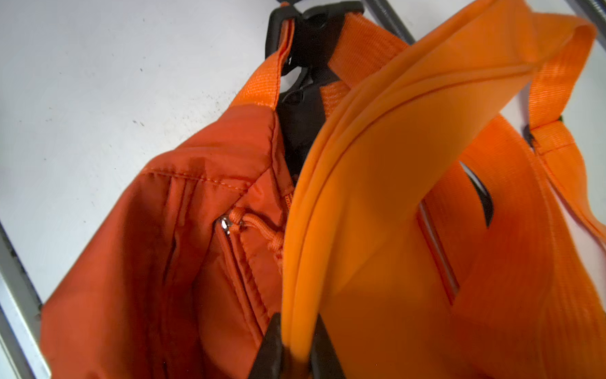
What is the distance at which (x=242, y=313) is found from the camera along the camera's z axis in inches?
5.00

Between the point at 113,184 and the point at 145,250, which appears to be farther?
the point at 113,184

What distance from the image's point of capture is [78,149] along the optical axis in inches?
6.93

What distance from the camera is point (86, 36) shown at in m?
0.192

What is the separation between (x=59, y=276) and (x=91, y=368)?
14.3 centimetres

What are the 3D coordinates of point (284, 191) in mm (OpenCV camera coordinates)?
(-11, 1, 133)

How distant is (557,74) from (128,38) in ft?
1.124

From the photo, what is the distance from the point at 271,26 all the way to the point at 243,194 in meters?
0.091

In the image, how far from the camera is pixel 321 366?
0.218ft

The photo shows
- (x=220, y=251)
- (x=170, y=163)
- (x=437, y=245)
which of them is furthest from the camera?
(x=437, y=245)

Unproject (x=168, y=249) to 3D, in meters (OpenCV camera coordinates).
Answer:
(-0.062, 0.025, 0.102)

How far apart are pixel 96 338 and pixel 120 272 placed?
1.9 centimetres

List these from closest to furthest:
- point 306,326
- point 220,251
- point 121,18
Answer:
point 306,326, point 220,251, point 121,18

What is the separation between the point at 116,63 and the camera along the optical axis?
7.49 inches

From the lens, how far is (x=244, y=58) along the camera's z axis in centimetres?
20.1

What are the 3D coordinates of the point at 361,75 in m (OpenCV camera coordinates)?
(0.040, -0.074, 0.162)

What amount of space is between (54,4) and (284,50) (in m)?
0.227

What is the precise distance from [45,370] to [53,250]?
7.7 centimetres

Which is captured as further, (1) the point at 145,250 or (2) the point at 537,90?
(2) the point at 537,90

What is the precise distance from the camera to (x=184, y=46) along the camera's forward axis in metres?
0.198

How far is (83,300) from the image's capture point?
0.074 meters

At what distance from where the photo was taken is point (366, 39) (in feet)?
0.493

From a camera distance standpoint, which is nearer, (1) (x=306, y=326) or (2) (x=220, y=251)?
(1) (x=306, y=326)
